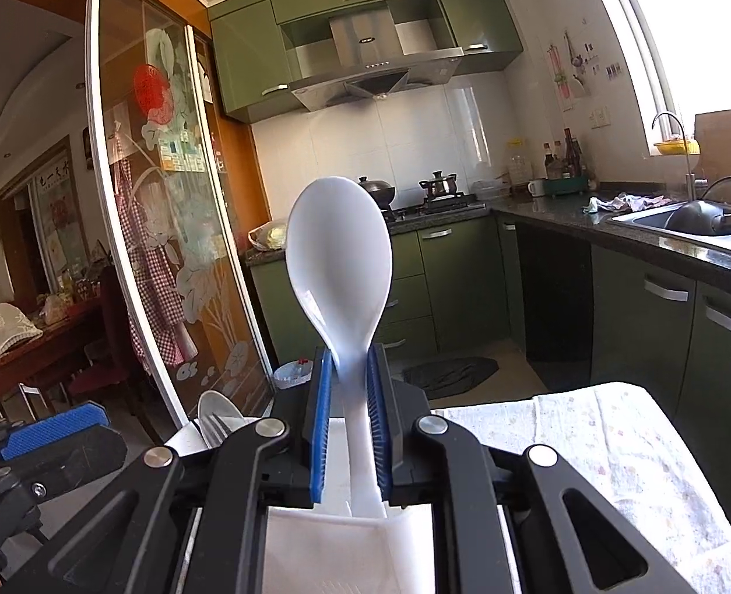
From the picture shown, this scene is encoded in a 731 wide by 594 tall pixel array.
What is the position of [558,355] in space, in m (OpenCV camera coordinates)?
(0.715, 0.224, 1.182)

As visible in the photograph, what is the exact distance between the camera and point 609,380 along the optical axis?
0.804 metres

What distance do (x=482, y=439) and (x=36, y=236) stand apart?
167.73 inches

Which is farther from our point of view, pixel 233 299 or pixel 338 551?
pixel 233 299

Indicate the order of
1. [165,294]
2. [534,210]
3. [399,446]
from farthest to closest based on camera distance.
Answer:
[534,210] → [165,294] → [399,446]

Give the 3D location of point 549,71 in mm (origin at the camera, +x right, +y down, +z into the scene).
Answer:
(1009, -1167, 1452)

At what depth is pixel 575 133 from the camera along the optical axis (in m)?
1.473

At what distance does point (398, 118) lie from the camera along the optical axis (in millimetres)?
2045

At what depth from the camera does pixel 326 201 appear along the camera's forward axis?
12.0 cm

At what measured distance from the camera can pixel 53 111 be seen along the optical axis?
189.5cm

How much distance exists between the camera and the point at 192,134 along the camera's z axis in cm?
142.4

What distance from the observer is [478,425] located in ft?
1.219

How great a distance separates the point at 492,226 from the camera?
5.465 ft

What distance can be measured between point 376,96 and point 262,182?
0.921 m

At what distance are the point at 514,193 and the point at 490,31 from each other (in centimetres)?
99.9

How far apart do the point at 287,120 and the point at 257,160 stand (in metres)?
0.329

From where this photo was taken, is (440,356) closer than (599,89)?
No
